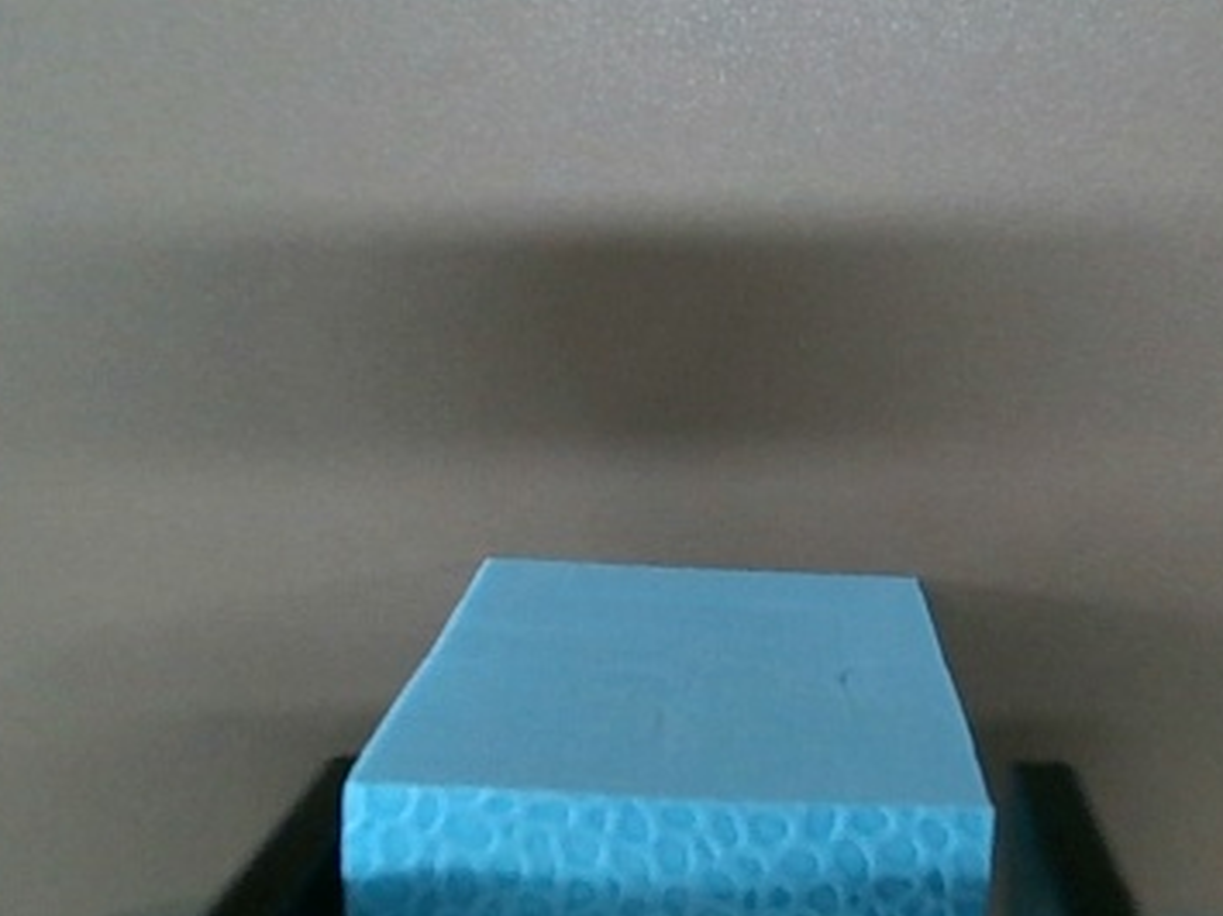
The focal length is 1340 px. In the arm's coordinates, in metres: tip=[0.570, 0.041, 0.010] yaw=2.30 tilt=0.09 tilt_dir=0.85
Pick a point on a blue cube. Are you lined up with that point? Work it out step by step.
Blue cube: at (673, 841)
Going straight down, the gripper lands at: (702, 812)
Error right in the picture ≈ 0.000 m
Error up in the picture ≈ 0.016 m, after correcting for the viewing angle (in raw pixels, the point is below the landing spot)
Picture right, in the arm's axes = (cos(yaw), sin(yaw)) = (cos(2.30), sin(2.30)) = (-0.666, 0.746)
Picture up, in the arm's axes = (-sin(yaw), cos(yaw)) = (-0.746, -0.666)
Move = error right × picture right + error up × picture up = 0.000 × (-0.666, 0.746) + 0.016 × (-0.746, -0.666) = (-0.012, -0.011) m
New position = tip + move = (0.570, 0.041) + (-0.012, -0.011) = (0.558, 0.030) m
Distance to move = √((-0.012)² + (-0.011)²) = 0.016 m
Lined up (within 0.02 m)? 0.016 < 0.02, so yes
